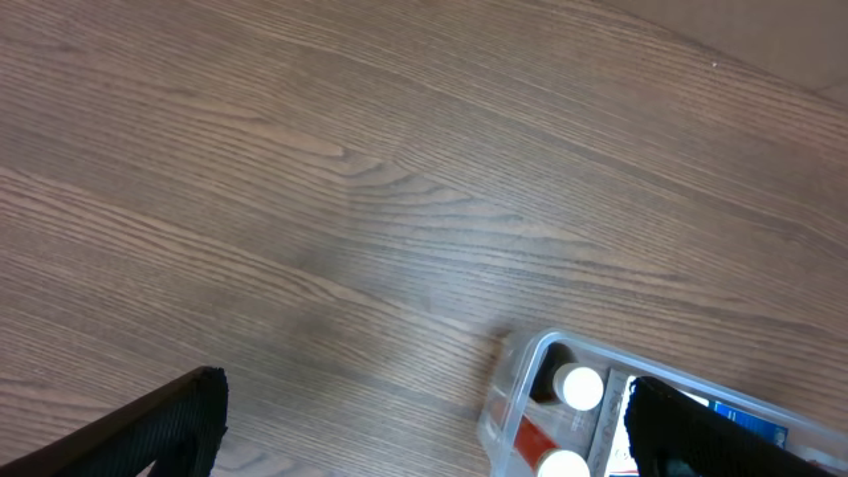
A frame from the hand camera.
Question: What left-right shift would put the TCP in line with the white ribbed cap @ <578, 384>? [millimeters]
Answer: 107mm to the right, roughly.

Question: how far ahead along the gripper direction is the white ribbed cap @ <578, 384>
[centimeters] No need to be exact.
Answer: Looks like 16cm.

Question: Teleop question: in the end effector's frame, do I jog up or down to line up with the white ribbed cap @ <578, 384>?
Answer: It's down in the gripper's frame.

